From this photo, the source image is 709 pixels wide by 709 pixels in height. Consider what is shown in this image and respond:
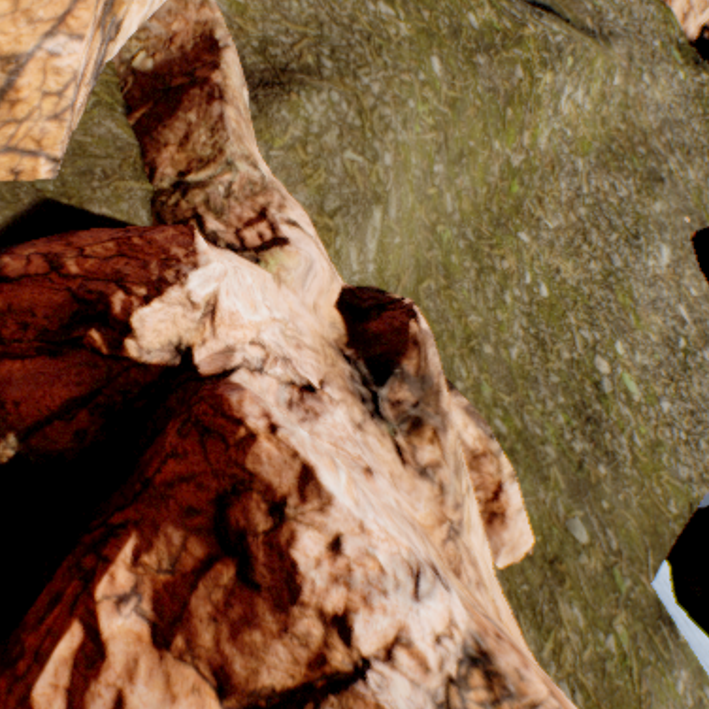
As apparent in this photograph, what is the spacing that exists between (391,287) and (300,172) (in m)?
6.49

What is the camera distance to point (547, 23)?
45103mm

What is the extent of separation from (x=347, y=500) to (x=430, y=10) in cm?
3206

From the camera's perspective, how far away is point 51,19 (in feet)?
39.0

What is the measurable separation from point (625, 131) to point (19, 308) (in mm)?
55969

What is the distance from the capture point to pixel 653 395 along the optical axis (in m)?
41.7

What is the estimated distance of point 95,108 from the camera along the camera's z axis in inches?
726

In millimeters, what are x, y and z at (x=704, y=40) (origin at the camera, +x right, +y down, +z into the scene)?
(39661, -36669, 75425)

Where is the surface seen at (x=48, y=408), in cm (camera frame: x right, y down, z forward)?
(-618, 107, 1138)

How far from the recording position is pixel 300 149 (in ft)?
75.8

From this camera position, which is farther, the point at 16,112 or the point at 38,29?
the point at 16,112

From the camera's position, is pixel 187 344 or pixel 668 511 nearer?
pixel 187 344

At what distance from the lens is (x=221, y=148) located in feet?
63.4

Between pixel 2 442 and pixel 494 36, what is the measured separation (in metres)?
38.6

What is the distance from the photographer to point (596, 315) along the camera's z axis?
41290 millimetres

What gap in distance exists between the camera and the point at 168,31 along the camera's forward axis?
20.7m

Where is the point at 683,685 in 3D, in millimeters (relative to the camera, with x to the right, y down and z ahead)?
(13456, 13815, 28521)

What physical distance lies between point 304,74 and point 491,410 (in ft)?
56.3

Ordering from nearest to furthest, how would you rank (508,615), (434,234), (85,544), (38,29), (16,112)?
(85,544), (38,29), (16,112), (508,615), (434,234)

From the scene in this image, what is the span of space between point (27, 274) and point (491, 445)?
1712 centimetres

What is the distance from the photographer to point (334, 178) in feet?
78.9

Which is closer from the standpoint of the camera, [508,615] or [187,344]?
[187,344]

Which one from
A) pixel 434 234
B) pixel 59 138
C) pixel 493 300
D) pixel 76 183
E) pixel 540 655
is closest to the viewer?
pixel 59 138
